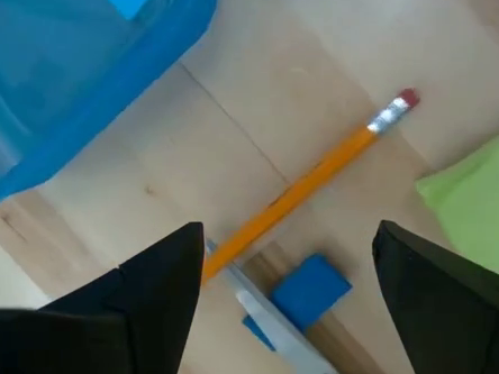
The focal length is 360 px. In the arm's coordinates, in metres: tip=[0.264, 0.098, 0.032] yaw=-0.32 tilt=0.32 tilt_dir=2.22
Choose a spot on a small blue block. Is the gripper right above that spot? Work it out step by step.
Small blue block: at (308, 292)
Spot straight below the gripper: (307, 206)
Gap right in the image ≈ 0.002 m
Gap up in the image ≈ -0.034 m
Image right, in the arm's axes = (cos(yaw), sin(yaw)) = (cos(-0.32), sin(-0.32)) = (0.949, -0.315)
Image up, in the arm's axes = (-sin(yaw), cos(yaw)) = (0.315, 0.949)
Move = gap right · image right + gap up · image up = 0.002 · (0.949, -0.315) + (-0.034) · (0.315, 0.949) = (-0.009, -0.033) m
New position = tip + move = (0.264, 0.098) + (-0.009, -0.033) = (0.255, 0.065) m
Distance to move = √((-0.009)² + (-0.033)²) = 0.034 m
Lined up (within 0.02 m)? 0.034 ≥ 0.02, so no
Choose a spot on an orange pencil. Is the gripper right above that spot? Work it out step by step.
Orange pencil: at (335, 161)
Spot straight below the gripper: (307, 206)
Gap right in the image ≈ 0.010 m
Gap up in the image ≈ 0.019 m
Image right, in the arm's axes = (cos(yaw), sin(yaw)) = (cos(-0.32), sin(-0.32)) = (0.949, -0.315)
Image up, in the arm's axes = (-sin(yaw), cos(yaw)) = (0.315, 0.949)
Move = gap right · image right + gap up · image up = 0.010 · (0.949, -0.315) + 0.019 · (0.315, 0.949) = (0.015, 0.015) m
New position = tip + move = (0.264, 0.098) + (0.015, 0.015) = (0.279, 0.113) m
Distance to move = √(0.015² + 0.015²) = 0.021 m
Lined up (within 0.02 m)? 0.021 ≥ 0.02, so no
